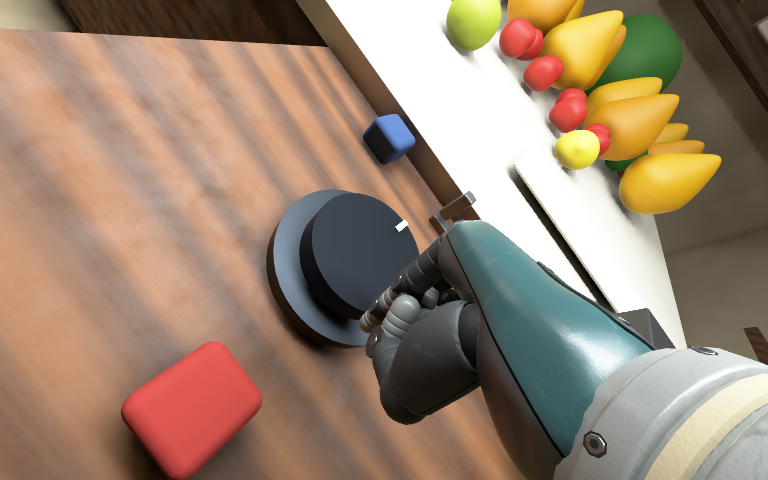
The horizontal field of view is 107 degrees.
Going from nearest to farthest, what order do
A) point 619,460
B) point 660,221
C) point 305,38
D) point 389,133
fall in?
point 619,460, point 389,133, point 305,38, point 660,221

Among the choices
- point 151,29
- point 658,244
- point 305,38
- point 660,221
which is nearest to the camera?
point 305,38

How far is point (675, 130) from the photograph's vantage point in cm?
113.6

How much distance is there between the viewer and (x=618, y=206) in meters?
0.995

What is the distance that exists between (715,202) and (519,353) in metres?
3.420

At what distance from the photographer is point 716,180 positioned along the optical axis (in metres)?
2.213

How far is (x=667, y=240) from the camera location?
2.544 meters

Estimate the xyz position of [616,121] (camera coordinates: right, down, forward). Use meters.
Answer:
(0.721, -0.367, 0.885)

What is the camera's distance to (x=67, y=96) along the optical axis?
19.9cm

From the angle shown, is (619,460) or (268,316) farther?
(268,316)

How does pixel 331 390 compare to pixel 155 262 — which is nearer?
pixel 155 262

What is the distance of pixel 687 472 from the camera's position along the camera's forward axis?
0.042 metres

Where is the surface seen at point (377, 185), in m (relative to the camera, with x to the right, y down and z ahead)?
(-0.008, -0.068, 0.354)

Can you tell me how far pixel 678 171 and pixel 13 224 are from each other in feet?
4.265

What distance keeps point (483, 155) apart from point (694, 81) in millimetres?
2794

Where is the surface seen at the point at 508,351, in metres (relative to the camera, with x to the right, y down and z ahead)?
(0.032, 0.029, 0.074)

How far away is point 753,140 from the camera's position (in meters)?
2.026

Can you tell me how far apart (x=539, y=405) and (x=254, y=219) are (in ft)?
0.777

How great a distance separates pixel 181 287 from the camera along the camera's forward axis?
0.635 ft

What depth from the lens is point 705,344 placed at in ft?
5.629

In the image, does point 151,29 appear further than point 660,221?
No

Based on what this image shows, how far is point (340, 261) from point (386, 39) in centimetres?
39.6

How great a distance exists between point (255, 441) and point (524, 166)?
1.773 feet
